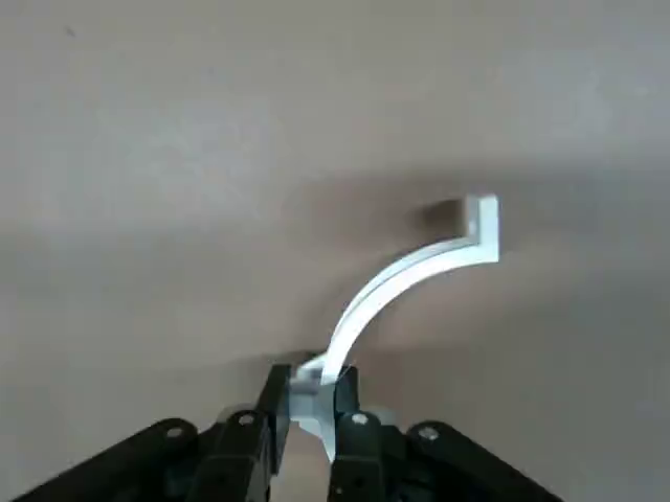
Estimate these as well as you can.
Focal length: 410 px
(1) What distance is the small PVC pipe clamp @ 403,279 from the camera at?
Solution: 13.8 cm
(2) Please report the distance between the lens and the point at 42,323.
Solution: 17.8 cm
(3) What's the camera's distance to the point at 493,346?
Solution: 16.4 cm
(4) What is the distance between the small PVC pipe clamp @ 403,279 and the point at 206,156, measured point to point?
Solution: 9.0 cm
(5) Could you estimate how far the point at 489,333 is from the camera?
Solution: 16.3 cm
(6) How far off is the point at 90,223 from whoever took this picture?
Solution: 16.8 cm
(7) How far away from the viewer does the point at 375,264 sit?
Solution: 16.2 cm
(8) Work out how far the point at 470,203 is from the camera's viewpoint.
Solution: 14.6 cm
